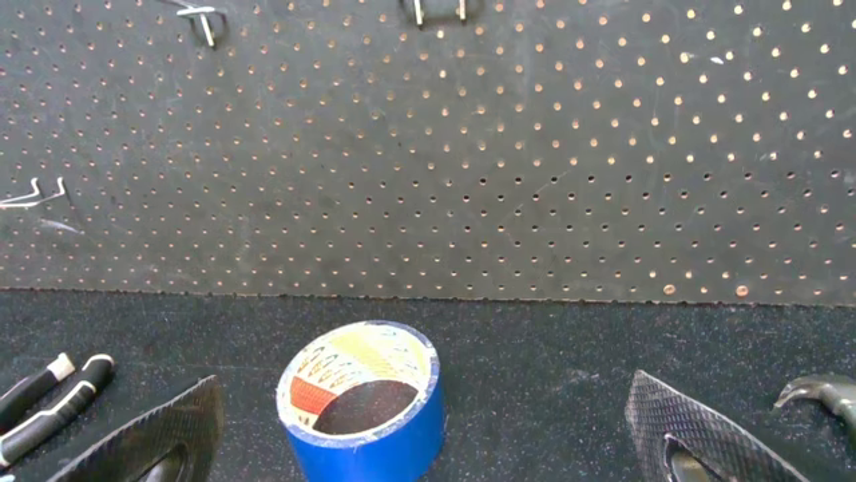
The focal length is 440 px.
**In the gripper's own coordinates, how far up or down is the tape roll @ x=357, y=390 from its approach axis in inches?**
A correction of 5.9 inches down.

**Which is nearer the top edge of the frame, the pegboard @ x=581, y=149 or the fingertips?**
The pegboard @ x=581, y=149 is closer to the top edge than the fingertips.

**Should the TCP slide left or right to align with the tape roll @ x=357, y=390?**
Left, judging by the image.

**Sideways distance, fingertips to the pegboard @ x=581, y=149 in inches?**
Should be 4.1 inches to the right.

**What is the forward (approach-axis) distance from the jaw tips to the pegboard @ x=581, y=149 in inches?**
That'd be 8.9 inches.

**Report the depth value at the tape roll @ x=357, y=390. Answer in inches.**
I'd say 11.5 inches.

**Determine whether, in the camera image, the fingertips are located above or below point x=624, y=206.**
The fingertips appear below point x=624, y=206 in the camera image.

